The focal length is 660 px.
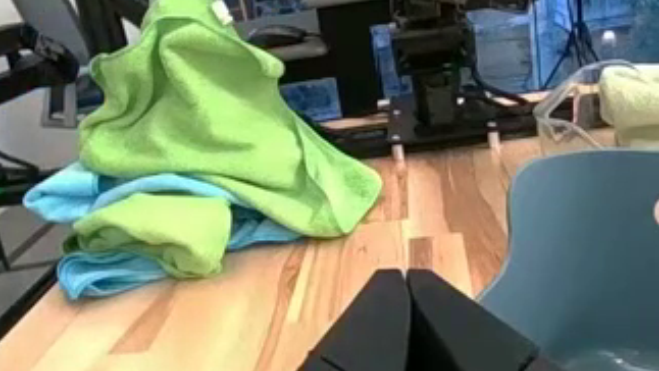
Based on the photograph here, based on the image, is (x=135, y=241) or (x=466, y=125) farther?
(x=466, y=125)

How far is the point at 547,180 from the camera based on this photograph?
34.5cm

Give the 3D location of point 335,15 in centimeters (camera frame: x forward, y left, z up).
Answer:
(118.4, -1.3, 30.5)

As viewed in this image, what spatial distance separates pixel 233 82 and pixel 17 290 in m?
0.27

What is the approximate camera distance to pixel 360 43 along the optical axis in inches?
46.91

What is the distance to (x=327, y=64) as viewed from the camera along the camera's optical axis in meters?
1.22

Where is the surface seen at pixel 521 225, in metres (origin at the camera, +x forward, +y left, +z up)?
(0.334, -0.098, -0.020)

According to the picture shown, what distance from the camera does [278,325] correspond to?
1.532 ft

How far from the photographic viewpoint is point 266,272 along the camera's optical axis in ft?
1.78

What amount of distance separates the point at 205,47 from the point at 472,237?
0.915ft

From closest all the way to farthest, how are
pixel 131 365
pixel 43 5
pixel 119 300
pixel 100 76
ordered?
pixel 131 365 < pixel 119 300 < pixel 100 76 < pixel 43 5

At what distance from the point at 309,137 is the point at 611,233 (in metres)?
0.34

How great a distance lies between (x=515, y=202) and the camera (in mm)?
334

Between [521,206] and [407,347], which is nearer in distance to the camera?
[407,347]

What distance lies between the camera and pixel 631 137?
567 millimetres

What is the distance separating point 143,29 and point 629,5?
11.441 feet

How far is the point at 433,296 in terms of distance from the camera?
0.302 ft

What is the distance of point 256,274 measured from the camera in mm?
542

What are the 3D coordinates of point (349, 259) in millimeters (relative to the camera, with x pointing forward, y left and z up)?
(538, -17, -60)

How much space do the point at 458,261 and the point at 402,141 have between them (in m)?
0.26

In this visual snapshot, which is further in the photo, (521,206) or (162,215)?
(162,215)

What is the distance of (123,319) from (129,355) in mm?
57

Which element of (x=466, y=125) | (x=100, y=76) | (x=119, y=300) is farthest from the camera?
(x=466, y=125)
